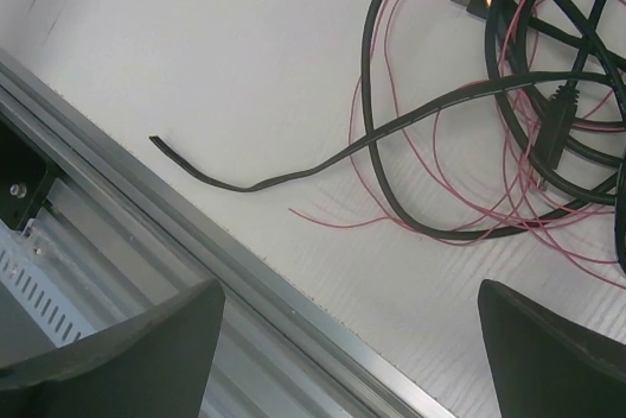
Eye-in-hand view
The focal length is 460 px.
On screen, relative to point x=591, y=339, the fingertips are higher.
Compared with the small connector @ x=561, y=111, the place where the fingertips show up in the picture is lower.
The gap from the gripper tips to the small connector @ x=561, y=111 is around 0.159 m.
